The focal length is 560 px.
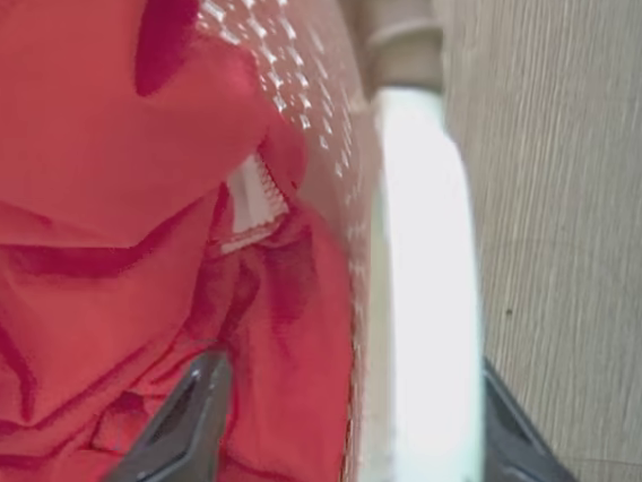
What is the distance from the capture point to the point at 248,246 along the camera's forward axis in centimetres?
17.7

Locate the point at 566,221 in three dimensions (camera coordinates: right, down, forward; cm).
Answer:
(9.4, -0.8, 21.0)

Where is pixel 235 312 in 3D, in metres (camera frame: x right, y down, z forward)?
(-0.028, 0.023, 0.180)

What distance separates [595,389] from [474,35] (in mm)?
144

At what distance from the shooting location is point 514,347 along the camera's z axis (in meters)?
0.215

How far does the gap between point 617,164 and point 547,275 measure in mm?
48

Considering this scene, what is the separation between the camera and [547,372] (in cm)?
21.2

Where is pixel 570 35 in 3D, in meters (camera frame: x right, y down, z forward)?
(0.093, -0.077, 0.209)

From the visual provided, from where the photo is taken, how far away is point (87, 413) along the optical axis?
16.9 centimetres

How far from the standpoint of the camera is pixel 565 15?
0.686 ft

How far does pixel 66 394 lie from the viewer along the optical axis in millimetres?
165

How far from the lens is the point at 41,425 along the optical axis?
0.552 feet

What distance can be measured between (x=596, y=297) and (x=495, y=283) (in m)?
0.038

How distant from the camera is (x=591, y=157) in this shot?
20.8cm

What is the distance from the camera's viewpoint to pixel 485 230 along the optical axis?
21.6cm
